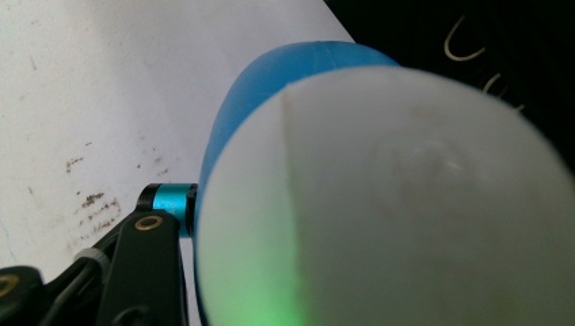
> Could you estimate how far the surface at (246,37) is from the camera (mm)? A rough figure will do. Reply in plain English.
It's 245 mm away.
> Say which is nearer to the lens: the surface at (58,75) or the surface at (69,241). Reply in plain English.
Looks like the surface at (69,241).
> Which of the surface at (511,105) and the surface at (113,140) is the camera farther from? Reply in plain English.
It would be the surface at (511,105).
> Work out how far the surface at (33,222) is from the camera's viewpoint. [mm] A rough figure will do. Reply in plain English.
210 mm or so.
> I want to know how far the surface at (113,140) is from the surface at (21,94). [mm] A rough figure will do. Reply in plain English.
Straight line: 89 mm.
> The surface at (246,37) from the surface at (58,75), distance (mm)? A rough figure will do. Reply in plain English.
About 155 mm, straight-line.
